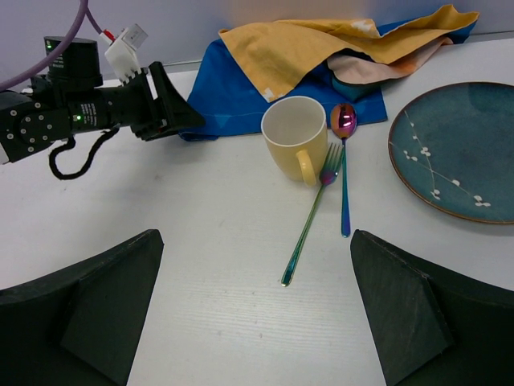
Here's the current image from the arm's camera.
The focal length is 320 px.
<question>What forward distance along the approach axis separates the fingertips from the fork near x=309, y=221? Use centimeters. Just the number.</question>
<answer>16.8</answer>
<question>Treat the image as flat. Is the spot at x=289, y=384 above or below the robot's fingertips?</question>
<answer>below</answer>
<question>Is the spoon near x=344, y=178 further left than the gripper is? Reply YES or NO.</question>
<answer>NO</answer>
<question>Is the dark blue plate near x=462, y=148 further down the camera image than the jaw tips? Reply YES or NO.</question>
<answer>NO</answer>
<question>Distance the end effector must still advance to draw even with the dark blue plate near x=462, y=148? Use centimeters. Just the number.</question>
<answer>23.2</answer>
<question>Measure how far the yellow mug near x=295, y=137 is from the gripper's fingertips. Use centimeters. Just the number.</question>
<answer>31.2</answer>
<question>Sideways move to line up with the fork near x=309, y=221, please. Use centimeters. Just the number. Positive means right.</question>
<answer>+7.3</answer>
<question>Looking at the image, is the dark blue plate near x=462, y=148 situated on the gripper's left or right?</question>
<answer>right</answer>
